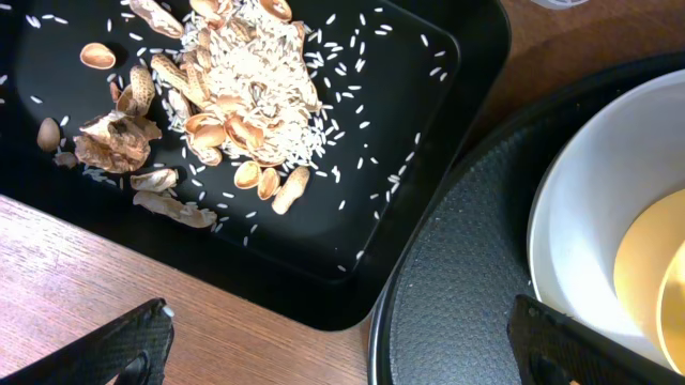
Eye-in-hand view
### After a 0.17 meters push forward along its pointing axis, is the end effector still shy of the black tray @ <298, 273>?
no

### left or right of the jaws: the black tray @ <298, 273>
left

